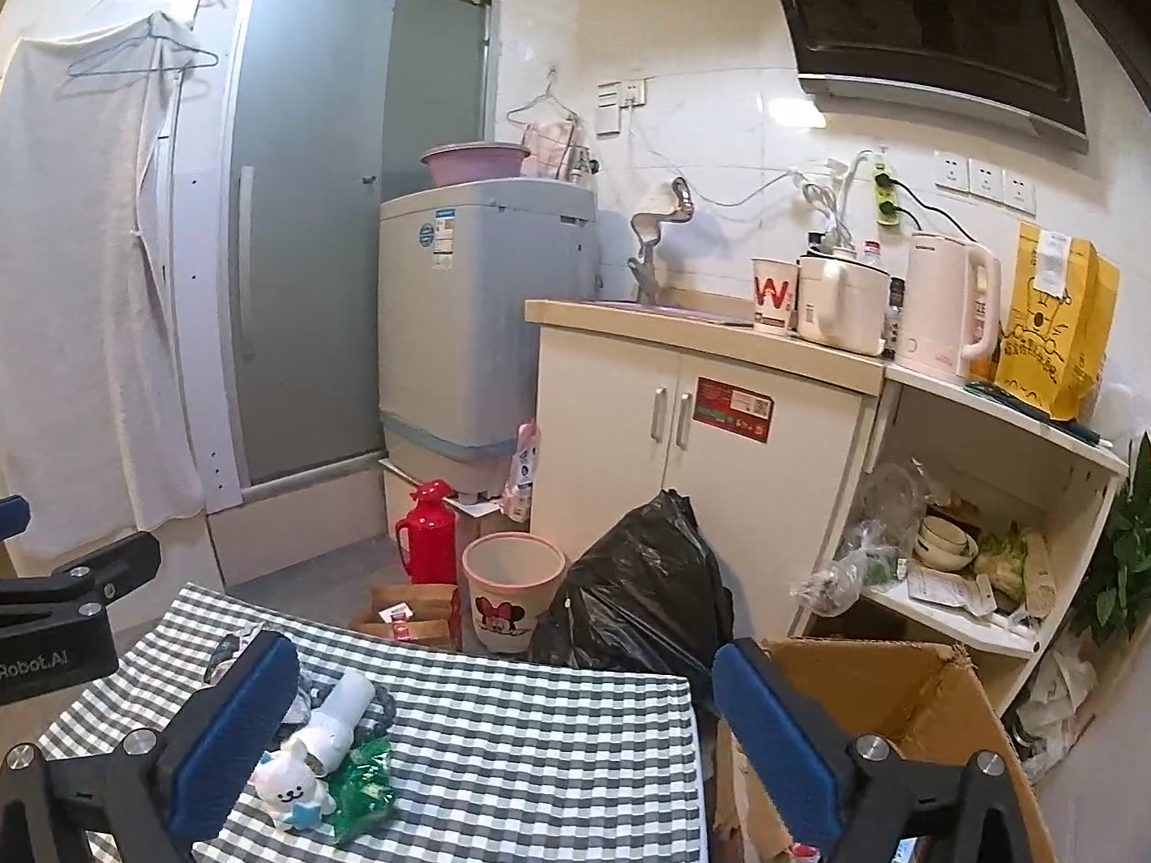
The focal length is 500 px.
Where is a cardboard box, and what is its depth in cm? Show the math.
Pixel: (438, 619)
Endpoints: (368, 606), (461, 619)
Apparent size = √((461 - 368)² + (619 - 606)²) = 94 px
Physical size ≈ 18.8 cm
Distance from the camera = focal length × physical size / apparent size = 500 × 18.8 / 94 = 100.0 cm
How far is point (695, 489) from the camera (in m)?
0.881
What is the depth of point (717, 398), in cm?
79.9
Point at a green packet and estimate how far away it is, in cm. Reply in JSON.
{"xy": [361, 791], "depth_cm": 29.5}
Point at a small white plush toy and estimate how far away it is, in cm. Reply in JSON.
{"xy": [289, 791], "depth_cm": 27.4}
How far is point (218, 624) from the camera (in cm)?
47.0
